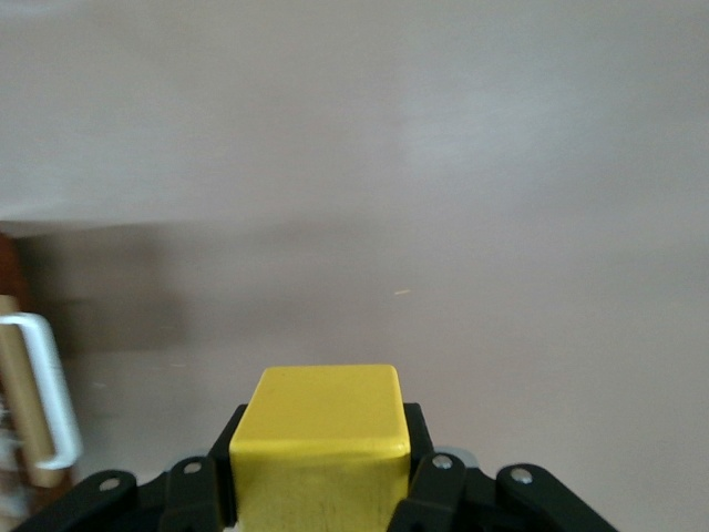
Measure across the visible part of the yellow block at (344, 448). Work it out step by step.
Physical size ≈ 5.1 cm
Endpoints: (230, 448), (409, 448)
Size in pixels = 409 - 230 = 179 px
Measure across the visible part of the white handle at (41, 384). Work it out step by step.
Physical size ≈ 16.4 cm
Endpoints: (23, 312), (63, 468)
Size in pixels = sqrt((63 - 23)^2 + (468 - 312)^2) = 161 px
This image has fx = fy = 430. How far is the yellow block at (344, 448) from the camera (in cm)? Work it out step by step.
Distance from the camera = focal length * physical size / size in pixels = 430 * 5.1 / 179 = 12.3 cm
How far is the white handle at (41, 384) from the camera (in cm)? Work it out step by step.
Distance from the camera = focal length * physical size / size in pixels = 430 * 16.4 / 161 = 43.8 cm
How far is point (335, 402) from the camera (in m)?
0.137
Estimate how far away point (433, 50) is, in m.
0.474
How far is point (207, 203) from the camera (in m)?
0.526
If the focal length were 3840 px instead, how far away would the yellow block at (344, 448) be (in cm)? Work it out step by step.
Distance from the camera = focal length * physical size / size in pixels = 3840 * 5.1 / 179 = 109.4 cm
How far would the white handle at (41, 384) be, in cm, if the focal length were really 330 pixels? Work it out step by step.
Distance from the camera = focal length * physical size / size in pixels = 330 * 16.4 / 161 = 33.6 cm
